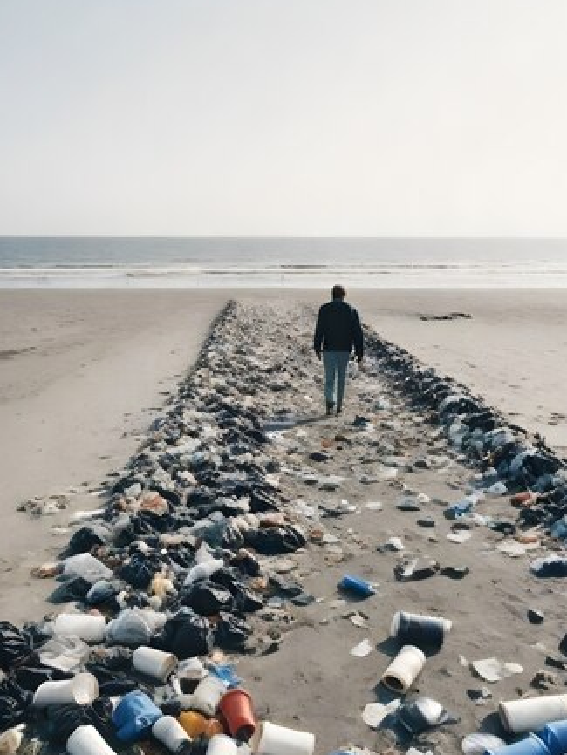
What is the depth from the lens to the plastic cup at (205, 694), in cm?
330.1
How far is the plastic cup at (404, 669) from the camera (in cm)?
353.1
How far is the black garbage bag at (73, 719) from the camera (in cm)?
310.5
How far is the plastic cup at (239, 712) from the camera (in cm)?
315.1
